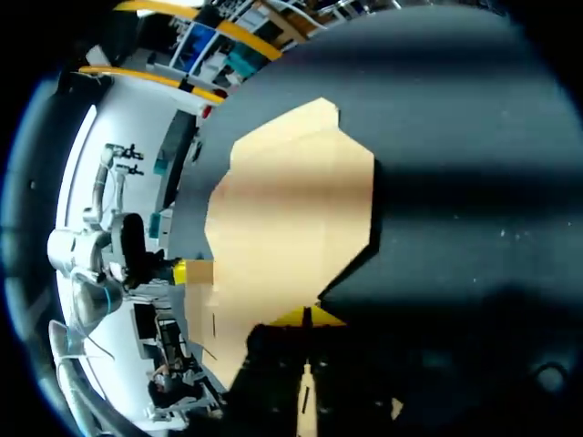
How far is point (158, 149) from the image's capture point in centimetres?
207.2

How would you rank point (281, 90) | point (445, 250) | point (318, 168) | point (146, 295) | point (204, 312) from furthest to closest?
point (146, 295) > point (204, 312) > point (281, 90) > point (318, 168) > point (445, 250)

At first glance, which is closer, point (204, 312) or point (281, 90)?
point (281, 90)

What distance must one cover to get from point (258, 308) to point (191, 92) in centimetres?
97.6

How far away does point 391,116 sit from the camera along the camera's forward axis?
0.372ft

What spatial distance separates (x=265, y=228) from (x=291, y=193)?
45mm

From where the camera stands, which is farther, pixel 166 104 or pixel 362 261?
pixel 166 104

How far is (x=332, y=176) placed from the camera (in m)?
0.140

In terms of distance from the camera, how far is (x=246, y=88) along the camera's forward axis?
12.77 inches

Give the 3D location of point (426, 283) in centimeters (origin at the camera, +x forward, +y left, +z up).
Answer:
(9.0, -6.9, -2.8)

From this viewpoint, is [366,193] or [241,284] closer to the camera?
[366,193]

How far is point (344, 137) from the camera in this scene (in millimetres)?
137

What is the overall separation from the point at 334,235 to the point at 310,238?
2.3cm

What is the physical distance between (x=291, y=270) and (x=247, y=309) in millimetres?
84

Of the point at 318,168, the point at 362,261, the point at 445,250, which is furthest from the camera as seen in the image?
the point at 318,168

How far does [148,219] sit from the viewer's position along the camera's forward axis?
2.110 metres

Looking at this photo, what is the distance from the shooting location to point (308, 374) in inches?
5.10

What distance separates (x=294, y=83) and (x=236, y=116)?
0.167 m

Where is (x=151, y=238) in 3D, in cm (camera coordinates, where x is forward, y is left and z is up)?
(200.0, 210.0, -5.8)

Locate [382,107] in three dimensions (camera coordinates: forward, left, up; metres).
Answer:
(0.118, -0.062, 0.100)

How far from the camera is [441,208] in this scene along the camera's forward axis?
0.292ft

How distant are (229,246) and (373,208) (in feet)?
0.610

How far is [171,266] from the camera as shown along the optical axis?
22.3cm
